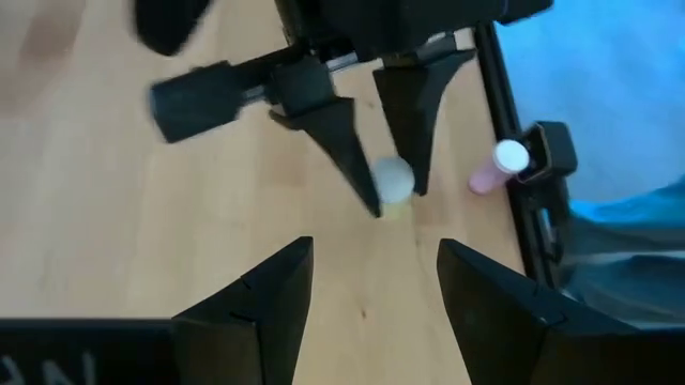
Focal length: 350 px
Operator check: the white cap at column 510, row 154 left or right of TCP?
Right.
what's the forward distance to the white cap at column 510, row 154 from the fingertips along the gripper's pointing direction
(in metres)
0.172 m.
